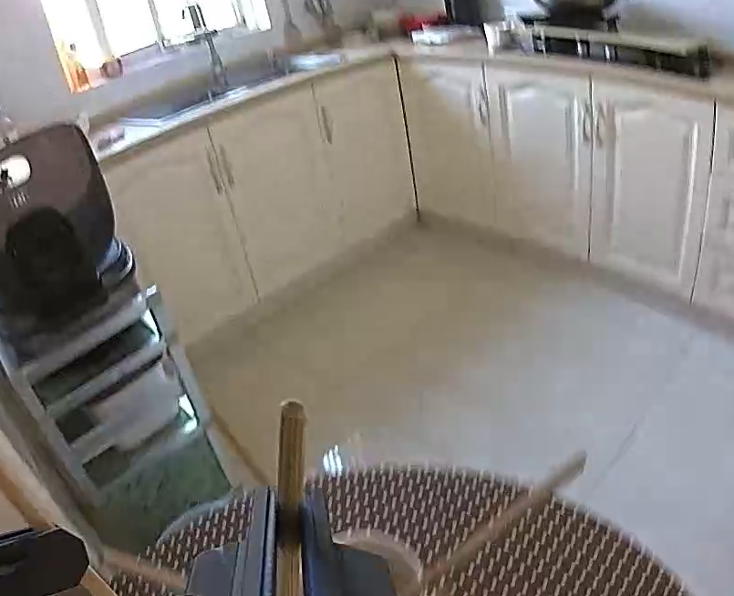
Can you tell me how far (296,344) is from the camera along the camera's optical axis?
1838 millimetres

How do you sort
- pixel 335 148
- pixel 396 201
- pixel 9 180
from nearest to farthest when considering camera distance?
pixel 9 180 < pixel 335 148 < pixel 396 201

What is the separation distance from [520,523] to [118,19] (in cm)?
223.9

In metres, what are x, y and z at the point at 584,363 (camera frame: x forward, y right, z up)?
(1.574, 0.651, -0.176)

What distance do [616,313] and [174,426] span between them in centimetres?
140.9

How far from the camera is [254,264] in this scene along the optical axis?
1.90 metres

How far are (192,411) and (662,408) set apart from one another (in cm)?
121.4

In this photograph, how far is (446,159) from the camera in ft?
7.12

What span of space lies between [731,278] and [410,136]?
134.1 centimetres

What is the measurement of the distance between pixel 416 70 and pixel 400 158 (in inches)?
14.73

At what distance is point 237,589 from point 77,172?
83.8cm

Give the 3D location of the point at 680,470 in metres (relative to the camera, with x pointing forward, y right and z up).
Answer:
(1.204, 0.803, -0.397)

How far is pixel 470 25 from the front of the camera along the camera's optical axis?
2219 mm

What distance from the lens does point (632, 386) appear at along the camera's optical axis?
1.46 m

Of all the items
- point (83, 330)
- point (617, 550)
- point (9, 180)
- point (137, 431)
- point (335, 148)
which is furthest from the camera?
point (335, 148)

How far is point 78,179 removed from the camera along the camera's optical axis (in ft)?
2.51

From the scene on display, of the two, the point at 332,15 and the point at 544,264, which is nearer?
the point at 544,264

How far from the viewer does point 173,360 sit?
100.0 cm

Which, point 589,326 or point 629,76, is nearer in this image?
point 629,76

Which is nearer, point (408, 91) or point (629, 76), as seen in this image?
point (629, 76)

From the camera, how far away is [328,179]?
2.02 m

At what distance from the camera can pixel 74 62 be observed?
1.76 m

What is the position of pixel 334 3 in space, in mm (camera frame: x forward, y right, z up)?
(2446, -110, 1428)
